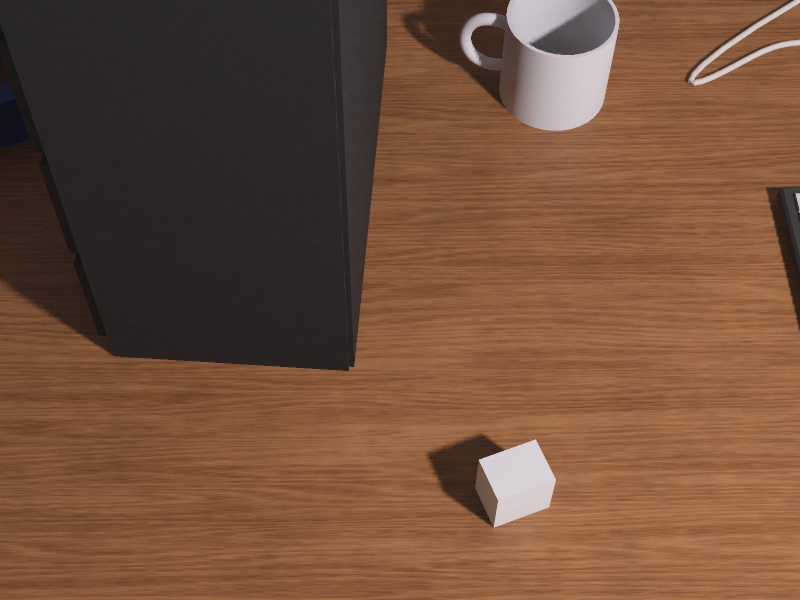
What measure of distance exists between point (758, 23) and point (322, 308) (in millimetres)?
502

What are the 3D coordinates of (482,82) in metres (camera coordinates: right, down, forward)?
(0.069, -0.181, 1.083)

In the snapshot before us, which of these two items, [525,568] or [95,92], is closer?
[95,92]

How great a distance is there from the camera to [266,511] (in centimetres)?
86.8

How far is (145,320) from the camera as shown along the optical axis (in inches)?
35.04

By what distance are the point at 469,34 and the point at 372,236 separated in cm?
18.6

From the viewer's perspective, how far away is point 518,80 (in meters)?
1.027

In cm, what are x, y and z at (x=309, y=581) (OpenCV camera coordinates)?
(-5.9, 18.2, 84.1)

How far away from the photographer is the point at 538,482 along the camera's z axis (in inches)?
32.87

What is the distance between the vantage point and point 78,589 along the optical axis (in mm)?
837

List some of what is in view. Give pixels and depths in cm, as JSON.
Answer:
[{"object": "block", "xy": [514, 483], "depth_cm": 83.4}]

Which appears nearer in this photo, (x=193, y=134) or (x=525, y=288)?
(x=193, y=134)

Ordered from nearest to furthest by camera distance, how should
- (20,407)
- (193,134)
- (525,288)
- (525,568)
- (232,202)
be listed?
(193,134), (232,202), (525,568), (20,407), (525,288)

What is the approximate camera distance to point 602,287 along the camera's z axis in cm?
97.0

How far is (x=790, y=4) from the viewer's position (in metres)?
1.129

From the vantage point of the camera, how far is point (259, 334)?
2.937 feet

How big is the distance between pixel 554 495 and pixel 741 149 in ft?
1.142

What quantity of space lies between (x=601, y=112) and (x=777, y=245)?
182 mm
